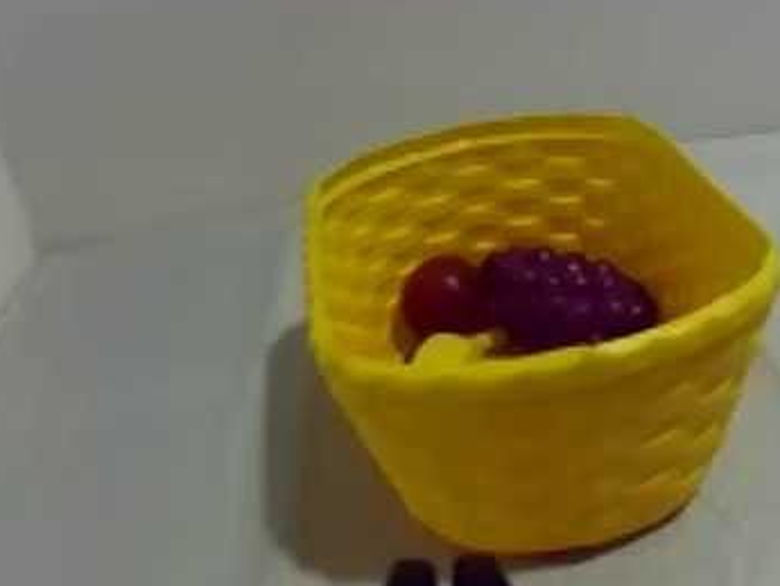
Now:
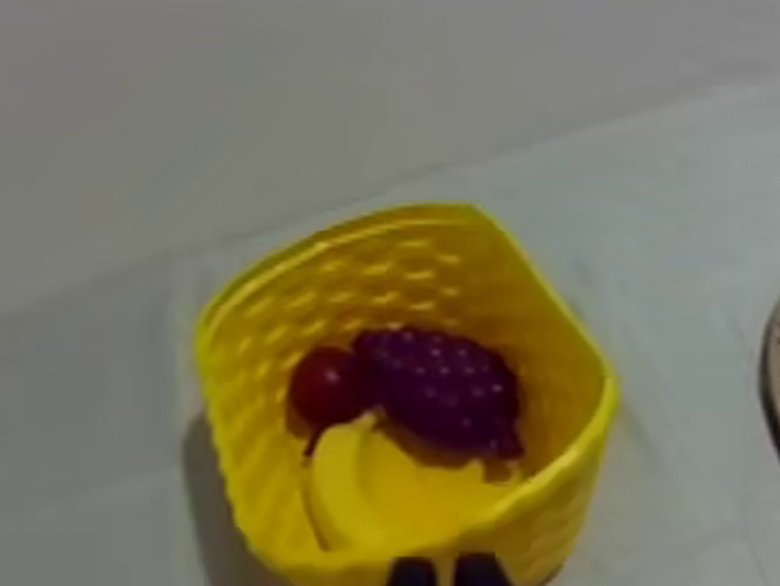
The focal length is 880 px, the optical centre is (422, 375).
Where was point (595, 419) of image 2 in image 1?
[755, 281]
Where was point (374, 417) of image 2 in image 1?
[490, 339]
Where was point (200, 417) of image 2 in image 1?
[297, 323]
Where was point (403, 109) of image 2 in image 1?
[567, 83]
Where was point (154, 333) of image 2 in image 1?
[266, 257]
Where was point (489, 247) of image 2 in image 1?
[645, 164]
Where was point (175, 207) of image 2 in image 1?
[314, 143]
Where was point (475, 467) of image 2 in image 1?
hidden
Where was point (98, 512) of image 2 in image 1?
[157, 403]
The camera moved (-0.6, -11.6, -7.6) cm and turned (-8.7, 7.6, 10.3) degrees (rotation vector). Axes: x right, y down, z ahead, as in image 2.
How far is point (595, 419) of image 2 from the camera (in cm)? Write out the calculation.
In image 1: (755, 281)
Lens distortion: too large to triangulate
Depth by eye ~ 38.2 cm
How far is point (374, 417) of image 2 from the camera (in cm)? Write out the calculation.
In image 1: (490, 339)
Lens distortion: small
Without the rotation = (490, 339) rotated by (8.7, -7.6, -10.3) degrees = (354, 203)
Parallax in y = 203 - 417 = -214 px
Pixels from centre = 203 - 375 = -172 px
Depth = (focal length * move down - pixels from centre * move ahead) / parallax = (880 * (-11.6) - (-172) * (-7.6)) / (-214) = (-10208 - 1307.2) / (-214) = -11515.2 / (-214) = 53.8 cm
